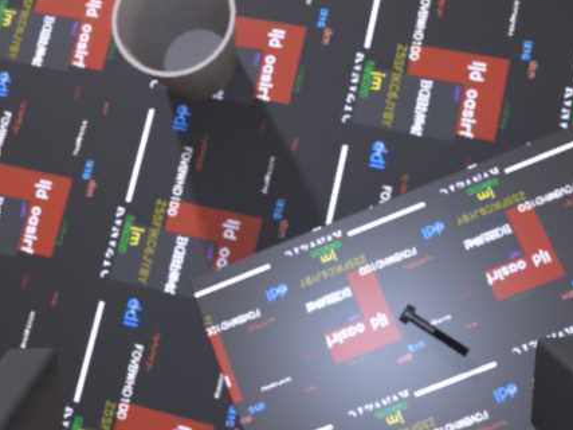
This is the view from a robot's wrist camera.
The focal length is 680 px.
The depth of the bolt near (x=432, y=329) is 40.1 centimeters.
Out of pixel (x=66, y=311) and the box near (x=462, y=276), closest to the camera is the box near (x=462, y=276).
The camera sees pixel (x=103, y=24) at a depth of 53.5 centimeters.
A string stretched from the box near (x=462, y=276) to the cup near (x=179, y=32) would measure 28.0 centimeters.
